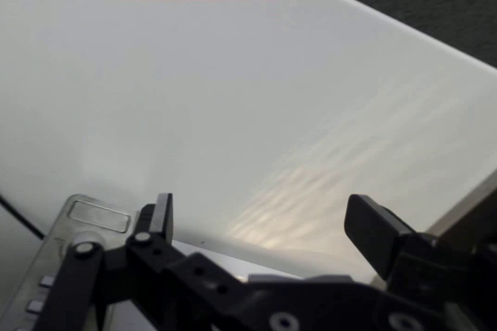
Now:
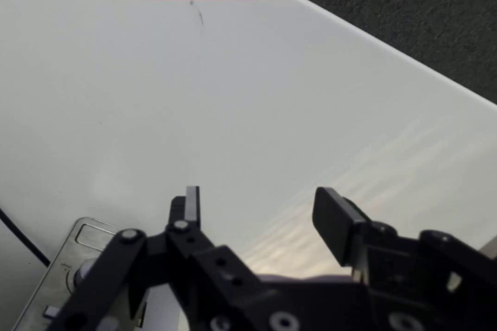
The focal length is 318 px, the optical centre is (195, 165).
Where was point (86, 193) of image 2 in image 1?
[75, 171]
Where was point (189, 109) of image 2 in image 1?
[166, 82]
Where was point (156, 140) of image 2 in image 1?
[137, 115]
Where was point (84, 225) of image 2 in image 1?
[76, 202]
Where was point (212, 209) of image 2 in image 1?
[198, 179]
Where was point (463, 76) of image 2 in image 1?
[461, 31]
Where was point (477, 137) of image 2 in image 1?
[452, 92]
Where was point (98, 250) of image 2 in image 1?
[90, 224]
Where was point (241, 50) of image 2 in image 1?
[211, 19]
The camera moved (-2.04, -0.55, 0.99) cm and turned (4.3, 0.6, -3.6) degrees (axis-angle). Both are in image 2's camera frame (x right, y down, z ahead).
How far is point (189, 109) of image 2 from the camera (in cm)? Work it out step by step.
In image 1: (166, 82)
Lens distortion: small
With the camera's turn undone = (166, 82) rotated by (-4.3, -0.6, 3.6) degrees = (168, 105)
Parallax in x = 168 − 189 = -21 px
Pixels from centre = 168 − 195 = -27 px
Depth = (focal length × move right − pixels from centre × move ahead) ÷ parallax = (318 × (-2.04) − (-27) × 0.99) ÷ (-21) = (-648.72 − (-26.73)) ÷ (-21) = -621.99 ÷ (-21) = 29.6 cm
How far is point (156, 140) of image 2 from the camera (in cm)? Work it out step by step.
In image 1: (137, 115)
Lens distortion: small
With the camera's turn undone = (137, 115) rotated by (-4.3, -0.6, 3.6) degrees = (137, 136)
Parallax in x = 137 − 156 = -19 px
Pixels from centre = 137 − 195 = -58 px
Depth = (focal length × move right − pixels from centre × move ahead) ÷ parallax = (318 × (-2.04) − (-58) × 0.99) ÷ (-19) = (-648.72 − (-57.42)) ÷ (-19) = -591.3 ÷ (-19) = 31.1 cm
